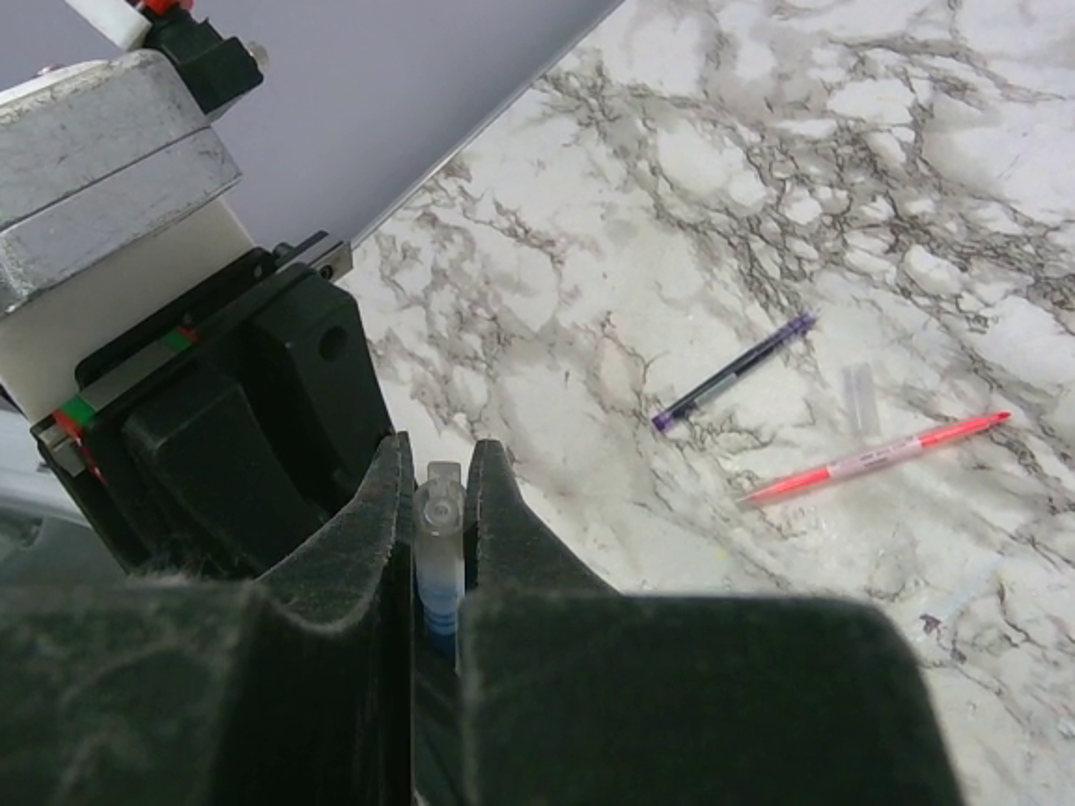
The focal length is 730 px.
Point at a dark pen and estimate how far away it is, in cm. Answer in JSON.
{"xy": [803, 321], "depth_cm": 45.2}
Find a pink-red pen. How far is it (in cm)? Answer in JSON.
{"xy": [911, 446], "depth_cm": 38.6}
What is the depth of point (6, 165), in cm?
9.3
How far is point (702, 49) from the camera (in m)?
0.599
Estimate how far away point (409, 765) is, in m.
0.096
